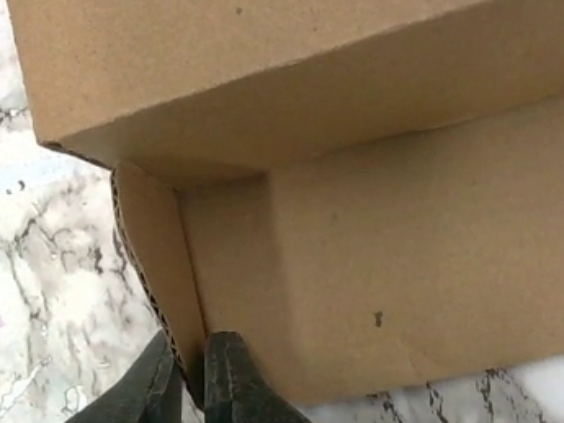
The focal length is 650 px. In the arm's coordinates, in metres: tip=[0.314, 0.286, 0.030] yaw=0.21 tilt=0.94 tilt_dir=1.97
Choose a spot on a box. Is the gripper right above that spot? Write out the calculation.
Box: pixel (384, 15)
Where the gripper would land: (210, 336)
Error right in the image: about 0.043 m
Error up in the image: about 0.051 m
Image right, in the arm's axes = (cos(yaw), sin(yaw)) = (cos(0.21), sin(0.21)) = (0.978, 0.208)
Image up, in the arm's axes = (-sin(yaw), cos(yaw)) = (-0.208, 0.978)
Move = error right * image right + error up * image up = 0.043 * (0.978, 0.208) + 0.051 * (-0.208, 0.978) = (0.031, 0.059) m
Target = tip + move = (0.314, 0.286) + (0.031, 0.059) = (0.345, 0.345) m
Distance to move = sqrt(0.031^2 + 0.059^2) = 0.067 m
Lined up (within 0.02 m)? 0.067 >= 0.02, so no
